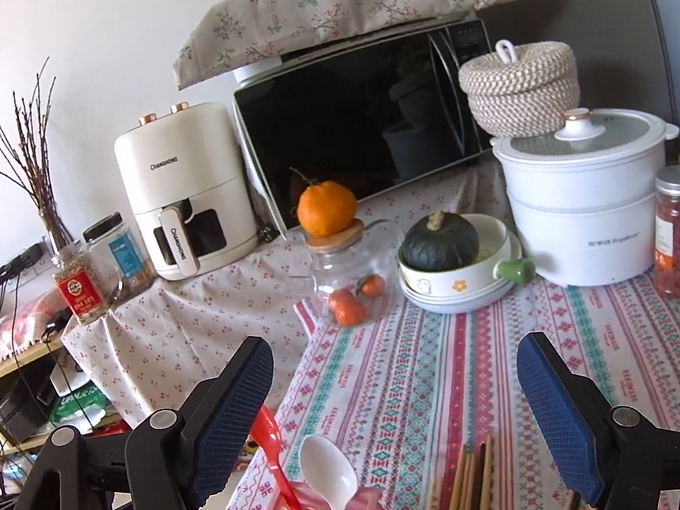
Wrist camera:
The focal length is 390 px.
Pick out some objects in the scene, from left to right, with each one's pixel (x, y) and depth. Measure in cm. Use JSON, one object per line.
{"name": "glass jar", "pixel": [75, 277], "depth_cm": 54.7}
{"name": "glass jar", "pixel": [122, 264], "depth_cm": 60.4}
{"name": "white air fryer", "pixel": [181, 170], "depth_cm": 58.5}
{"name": "orange fruit", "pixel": [326, 208], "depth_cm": 50.8}
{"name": "glass jar", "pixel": [354, 275], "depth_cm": 56.0}
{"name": "black microwave oven", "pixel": [372, 115], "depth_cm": 62.4}
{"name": "dark green pumpkin", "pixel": [440, 241], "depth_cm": 48.6}
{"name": "white bowl", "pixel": [494, 248], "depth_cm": 50.1}

